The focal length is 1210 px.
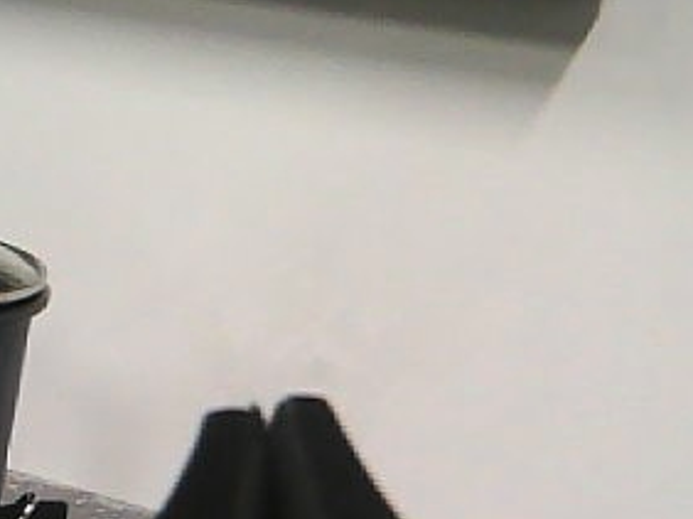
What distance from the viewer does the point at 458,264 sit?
60.1 centimetres

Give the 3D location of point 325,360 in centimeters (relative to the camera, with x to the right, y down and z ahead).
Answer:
(-1.1, 5.1, 62.1)

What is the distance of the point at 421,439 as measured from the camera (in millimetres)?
613

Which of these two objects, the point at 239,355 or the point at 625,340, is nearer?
the point at 625,340

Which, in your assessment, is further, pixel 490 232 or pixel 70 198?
pixel 70 198

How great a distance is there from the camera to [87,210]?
2.115 feet

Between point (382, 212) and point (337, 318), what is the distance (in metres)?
0.058

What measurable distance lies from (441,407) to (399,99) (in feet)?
0.502

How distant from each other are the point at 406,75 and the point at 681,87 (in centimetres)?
12.9

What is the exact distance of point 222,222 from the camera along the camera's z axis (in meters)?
0.628

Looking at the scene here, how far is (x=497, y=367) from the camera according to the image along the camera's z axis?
0.600 metres

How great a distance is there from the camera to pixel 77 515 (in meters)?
0.624

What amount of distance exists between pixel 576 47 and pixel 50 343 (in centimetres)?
31.8

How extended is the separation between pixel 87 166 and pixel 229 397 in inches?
5.70

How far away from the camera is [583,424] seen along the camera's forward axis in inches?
23.34

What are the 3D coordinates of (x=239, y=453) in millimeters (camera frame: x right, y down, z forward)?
(-9, 16, 101)

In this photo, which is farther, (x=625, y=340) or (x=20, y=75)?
(x=20, y=75)

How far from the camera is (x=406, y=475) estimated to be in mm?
616

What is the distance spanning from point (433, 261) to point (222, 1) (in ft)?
0.568

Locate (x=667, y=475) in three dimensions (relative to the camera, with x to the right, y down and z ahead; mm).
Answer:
(147, 99, 585)

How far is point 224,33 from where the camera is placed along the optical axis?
2.034 ft
